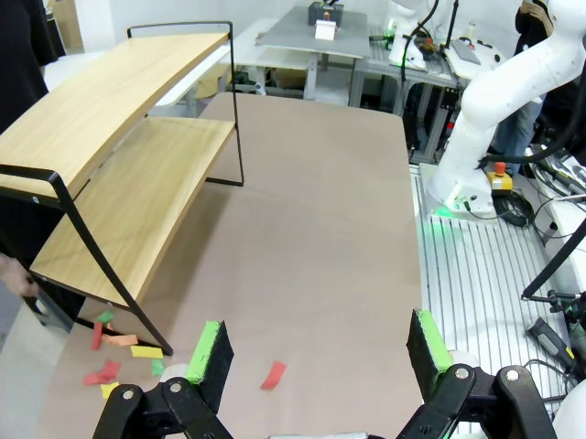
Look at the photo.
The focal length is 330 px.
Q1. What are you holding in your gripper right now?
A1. Nothing

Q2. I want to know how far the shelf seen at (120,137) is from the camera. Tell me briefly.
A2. Its depth is about 281 mm.

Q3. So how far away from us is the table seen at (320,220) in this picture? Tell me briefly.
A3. It's 670 mm away.

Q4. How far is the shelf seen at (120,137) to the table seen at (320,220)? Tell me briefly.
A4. That's roughly 452 mm.

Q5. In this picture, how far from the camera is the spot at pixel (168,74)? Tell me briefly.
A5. The spot at pixel (168,74) sits about 353 mm away.

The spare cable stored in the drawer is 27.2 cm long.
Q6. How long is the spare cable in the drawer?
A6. The spare cable is 27.2 cm long.

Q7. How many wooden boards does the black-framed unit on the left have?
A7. Two

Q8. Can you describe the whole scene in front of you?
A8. A workshop or lab has a large brown-topped table in the middle, with a two-tier wooden shelf on a black metal frame at its left and small scraps of coloured material scattered near the front. A white robot arm stands on a ribbed metal surface to the right. More tables, equipment and cables fill the background, and people are partly visible at the edges.

